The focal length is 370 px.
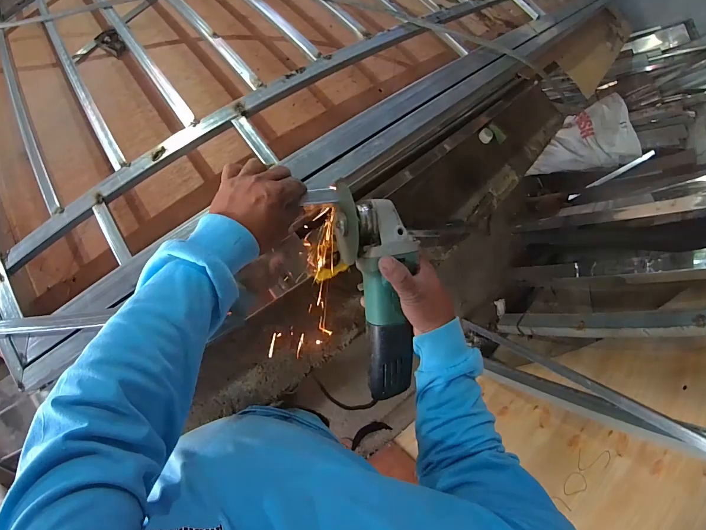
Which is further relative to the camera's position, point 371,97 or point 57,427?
point 371,97

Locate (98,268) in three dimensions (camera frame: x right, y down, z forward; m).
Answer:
(-0.386, 0.013, 0.463)

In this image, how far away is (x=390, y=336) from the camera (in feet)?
1.498

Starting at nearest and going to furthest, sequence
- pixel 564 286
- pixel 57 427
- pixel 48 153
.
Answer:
pixel 57 427 < pixel 48 153 < pixel 564 286

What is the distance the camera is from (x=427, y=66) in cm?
69.5

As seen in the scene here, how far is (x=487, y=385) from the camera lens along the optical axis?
126.5cm

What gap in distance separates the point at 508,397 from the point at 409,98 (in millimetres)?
1101

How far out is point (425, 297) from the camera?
0.428 meters

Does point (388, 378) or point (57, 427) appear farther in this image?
point (388, 378)

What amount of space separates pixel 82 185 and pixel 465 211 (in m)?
0.722

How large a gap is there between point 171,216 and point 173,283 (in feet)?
0.879

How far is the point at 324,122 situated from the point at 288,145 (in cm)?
7.9

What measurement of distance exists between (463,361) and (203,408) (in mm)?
411

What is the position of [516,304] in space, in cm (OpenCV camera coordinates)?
(72.6, 18.2, 148.6)

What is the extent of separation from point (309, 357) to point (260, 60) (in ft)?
1.803

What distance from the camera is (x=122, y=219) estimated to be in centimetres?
48.0

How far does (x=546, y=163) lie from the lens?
1.557 metres

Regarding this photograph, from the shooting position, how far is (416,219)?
0.698m

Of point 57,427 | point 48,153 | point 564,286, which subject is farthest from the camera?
point 564,286

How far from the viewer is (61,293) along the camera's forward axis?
1.411ft

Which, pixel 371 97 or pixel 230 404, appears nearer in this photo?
pixel 230 404

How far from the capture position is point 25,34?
0.460m

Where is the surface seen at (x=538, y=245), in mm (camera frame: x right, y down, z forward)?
(881, -68, 1558)
